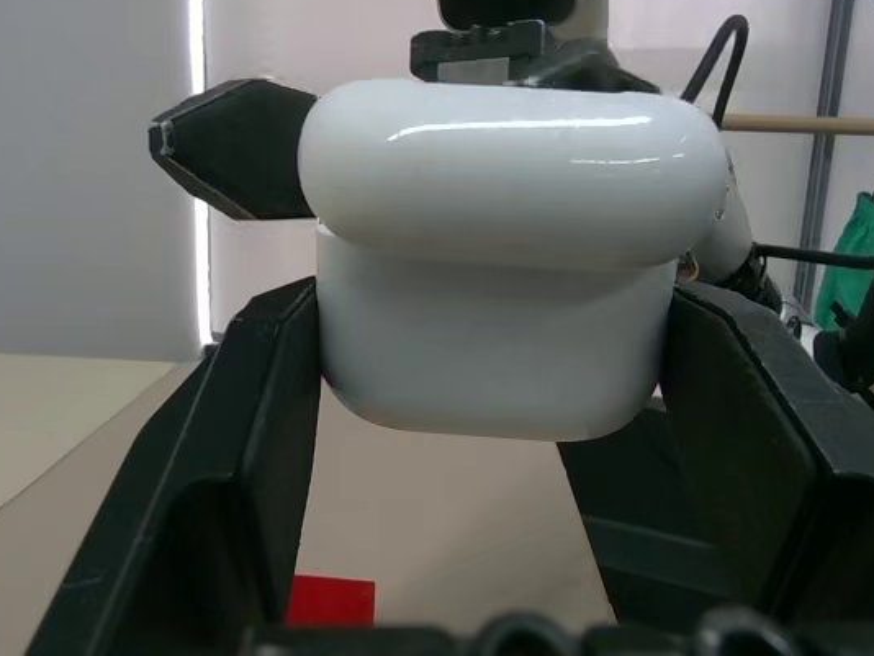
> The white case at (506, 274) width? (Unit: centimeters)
About 4.9 cm across.
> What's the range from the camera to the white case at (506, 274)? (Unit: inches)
Depth: 3.4 in.
